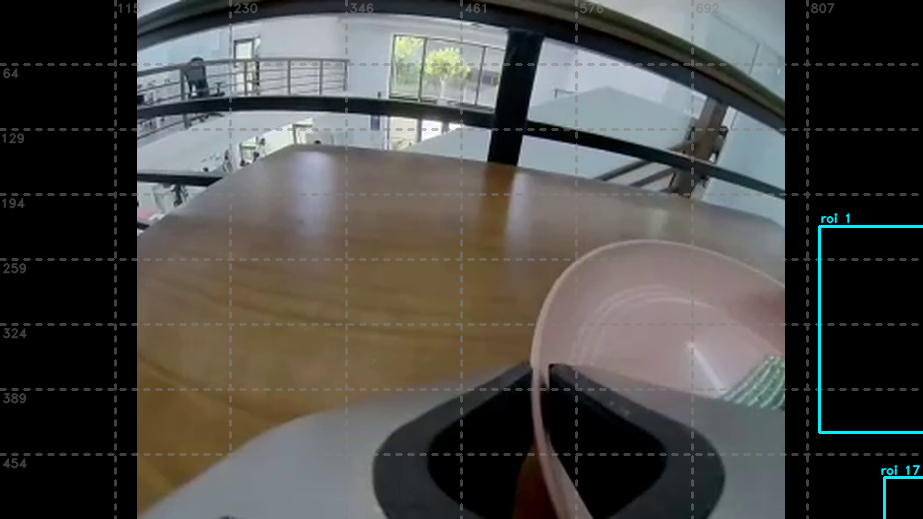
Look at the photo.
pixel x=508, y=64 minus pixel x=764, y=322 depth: 28.1 centimeters
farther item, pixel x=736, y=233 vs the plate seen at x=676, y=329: pixel x=736, y=233
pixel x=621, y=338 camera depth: 14.0 centimeters
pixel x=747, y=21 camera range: 136.8 centimeters
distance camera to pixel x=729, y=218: 35.8 centimeters
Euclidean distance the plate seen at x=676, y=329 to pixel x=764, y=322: 7.7 centimeters
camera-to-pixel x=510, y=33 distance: 37.1 centimeters
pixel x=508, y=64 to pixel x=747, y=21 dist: 409.0 centimeters
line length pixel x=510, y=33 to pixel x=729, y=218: 53.3 centimeters
